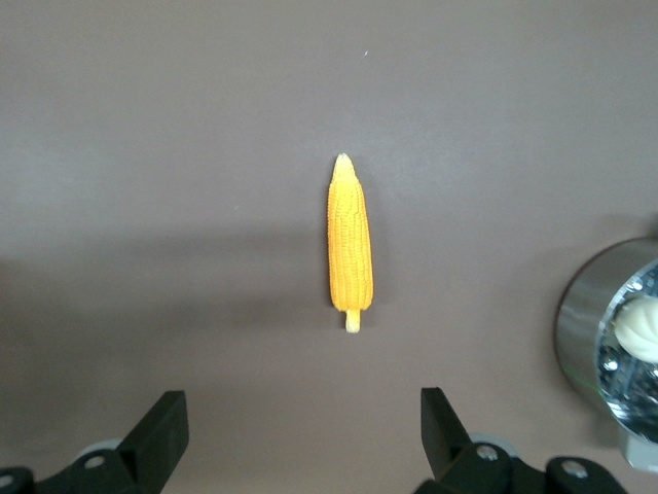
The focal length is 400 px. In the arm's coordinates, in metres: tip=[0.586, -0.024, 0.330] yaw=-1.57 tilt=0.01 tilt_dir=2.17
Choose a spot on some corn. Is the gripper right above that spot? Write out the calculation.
Corn: at (351, 259)
Spot straight below the gripper: (322, 264)
Gap right in the image ≈ 0.033 m
Gap up in the image ≈ 0.012 m
Image right, in the arm's axes = (cos(yaw), sin(yaw)) = (cos(-1.57), sin(-1.57)) = (0.001, -1.000)
Image up, in the arm's axes = (-sin(yaw), cos(yaw)) = (1.000, 0.001)
Move = gap right * image right + gap up * image up = 0.033 * (0.001, -1.000) + 0.012 * (1.000, 0.001) = (0.012, -0.033) m
New position = tip + move = (0.586, -0.024) + (0.012, -0.033) = (0.598, -0.057) m
Distance to move = sqrt(0.012^2 + (-0.033)^2) = 0.035 m
Lined up (within 0.02 m)? 0.035 >= 0.02, so no
